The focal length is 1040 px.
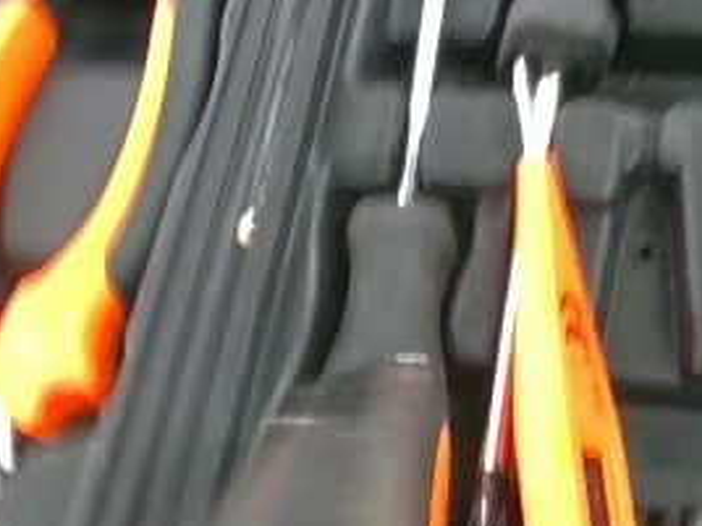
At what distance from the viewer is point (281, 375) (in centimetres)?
16.5

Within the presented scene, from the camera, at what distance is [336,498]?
0.073m

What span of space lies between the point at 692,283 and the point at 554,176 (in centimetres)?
3.0

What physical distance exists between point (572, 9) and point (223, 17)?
66mm

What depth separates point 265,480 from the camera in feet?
0.253

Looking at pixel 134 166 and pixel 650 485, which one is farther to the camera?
pixel 134 166

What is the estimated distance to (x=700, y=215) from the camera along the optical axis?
0.164 metres

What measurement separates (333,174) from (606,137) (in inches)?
1.86

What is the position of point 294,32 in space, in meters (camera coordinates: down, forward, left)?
(-0.042, 0.196, 0.010)

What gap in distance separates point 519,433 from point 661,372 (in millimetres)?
28

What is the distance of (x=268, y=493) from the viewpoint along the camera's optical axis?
0.076 meters

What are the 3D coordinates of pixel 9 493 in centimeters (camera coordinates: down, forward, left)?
(3.5, 16.3, 5.1)

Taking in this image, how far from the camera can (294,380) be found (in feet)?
0.544

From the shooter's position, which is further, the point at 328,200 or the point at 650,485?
the point at 328,200

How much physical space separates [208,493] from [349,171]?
61mm

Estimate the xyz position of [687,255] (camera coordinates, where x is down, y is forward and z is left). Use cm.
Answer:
(-0.1, 16.1, -5.3)

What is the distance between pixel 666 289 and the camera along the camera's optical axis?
16.6 cm

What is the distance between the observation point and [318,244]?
6.92 inches

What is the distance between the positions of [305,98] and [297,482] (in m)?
0.119

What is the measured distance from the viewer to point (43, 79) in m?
0.213

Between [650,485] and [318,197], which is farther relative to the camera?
[318,197]
